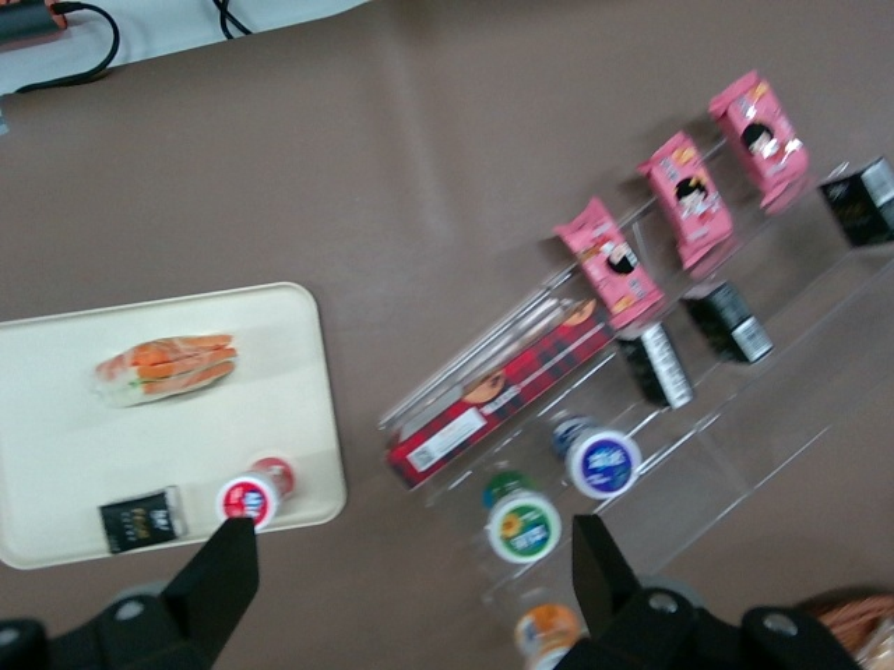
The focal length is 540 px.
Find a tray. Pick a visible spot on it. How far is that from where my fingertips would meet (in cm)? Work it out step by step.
Where the fingertips would meet: pixel (419, 520), depth ≈ 15.5 cm
Tray: pixel (56, 434), depth ≈ 58.1 cm
Ahead = object depth - fingertip depth = 58.1 - 15.5 = 42.6 cm
Right of the fingertips ≈ -42.3 cm
Down from the fingertips ≈ 5.5 cm
Total distance = sqrt(ahead^2 + right^2 + down^2) = sqrt(42.6^2 + (-42.3)^2 + 5.5^2) = 60.3 cm
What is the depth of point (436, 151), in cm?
58.9
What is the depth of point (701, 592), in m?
0.614
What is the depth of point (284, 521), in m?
0.592
